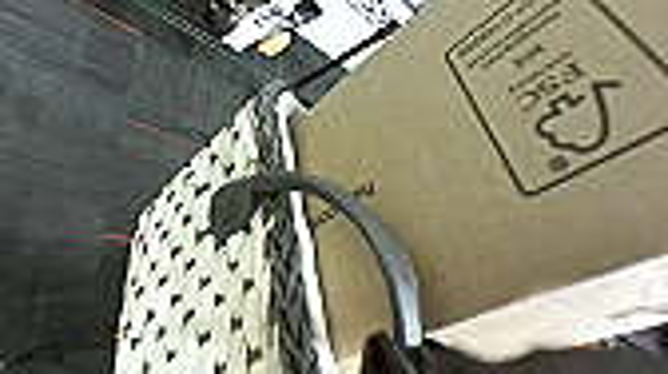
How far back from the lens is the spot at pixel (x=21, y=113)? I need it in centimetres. Roughly 30.9 centimetres from the viewpoint.
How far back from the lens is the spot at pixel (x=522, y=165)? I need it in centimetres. Roughly 13.4 centimetres from the viewpoint.
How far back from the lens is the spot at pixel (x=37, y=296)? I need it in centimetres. Roughly 29.1 centimetres from the viewpoint.
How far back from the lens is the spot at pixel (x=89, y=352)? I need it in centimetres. Roughly 30.8 centimetres from the viewpoint.
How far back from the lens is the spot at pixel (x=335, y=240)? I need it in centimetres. Roughly 17.6 centimetres from the viewpoint.
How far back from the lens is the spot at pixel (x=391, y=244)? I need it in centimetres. Roughly 13.4 centimetres from the viewpoint.
